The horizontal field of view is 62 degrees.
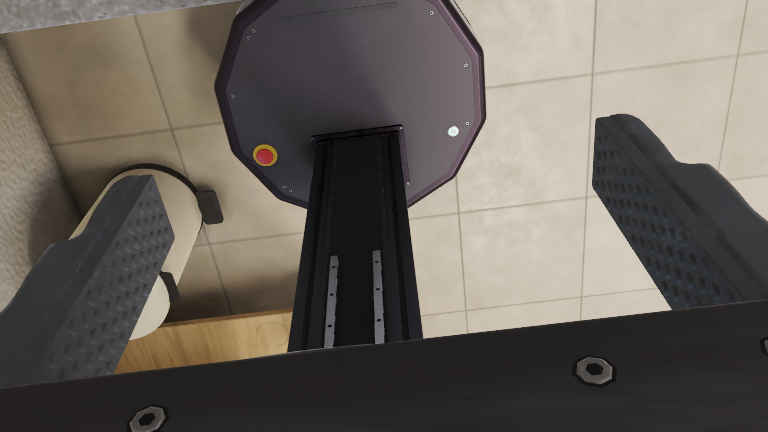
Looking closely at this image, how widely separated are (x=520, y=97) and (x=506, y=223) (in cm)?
34.8

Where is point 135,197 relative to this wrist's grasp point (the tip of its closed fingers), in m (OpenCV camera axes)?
(-0.057, 0.005, -0.014)

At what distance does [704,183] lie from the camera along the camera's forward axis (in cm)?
12.3

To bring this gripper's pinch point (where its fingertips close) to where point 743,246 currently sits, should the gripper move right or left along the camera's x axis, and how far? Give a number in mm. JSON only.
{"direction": "right", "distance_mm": 61}

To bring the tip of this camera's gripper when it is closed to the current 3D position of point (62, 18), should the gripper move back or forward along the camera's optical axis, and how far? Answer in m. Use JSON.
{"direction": "forward", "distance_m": 0.311}

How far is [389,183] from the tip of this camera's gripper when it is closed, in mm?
890

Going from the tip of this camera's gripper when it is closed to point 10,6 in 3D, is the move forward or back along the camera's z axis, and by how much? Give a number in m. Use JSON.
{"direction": "forward", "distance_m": 0.306}

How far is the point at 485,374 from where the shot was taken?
0.235ft

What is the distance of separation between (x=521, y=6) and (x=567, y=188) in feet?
1.590

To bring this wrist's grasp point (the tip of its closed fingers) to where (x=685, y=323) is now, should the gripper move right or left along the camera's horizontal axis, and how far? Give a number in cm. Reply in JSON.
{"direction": "right", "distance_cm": 3.7}

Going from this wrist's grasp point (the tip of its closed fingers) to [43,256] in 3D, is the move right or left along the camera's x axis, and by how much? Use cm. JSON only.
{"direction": "left", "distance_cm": 6.8}

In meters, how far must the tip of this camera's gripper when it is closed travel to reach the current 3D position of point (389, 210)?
0.815

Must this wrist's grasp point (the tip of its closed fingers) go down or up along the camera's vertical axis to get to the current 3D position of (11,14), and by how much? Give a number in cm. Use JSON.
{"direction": "up", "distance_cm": 14.1}

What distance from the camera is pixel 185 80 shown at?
1436 millimetres

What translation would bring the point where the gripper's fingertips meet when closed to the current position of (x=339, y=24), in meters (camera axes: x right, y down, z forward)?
(-0.077, -0.331, 0.962)

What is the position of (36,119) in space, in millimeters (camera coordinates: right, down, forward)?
(-807, -224, 1472)

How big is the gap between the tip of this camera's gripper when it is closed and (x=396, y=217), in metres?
0.805

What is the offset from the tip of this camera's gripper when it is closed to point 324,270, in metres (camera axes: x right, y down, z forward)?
(-0.079, 0.084, 0.699)

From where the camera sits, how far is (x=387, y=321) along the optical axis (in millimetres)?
757

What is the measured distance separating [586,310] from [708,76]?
717 millimetres
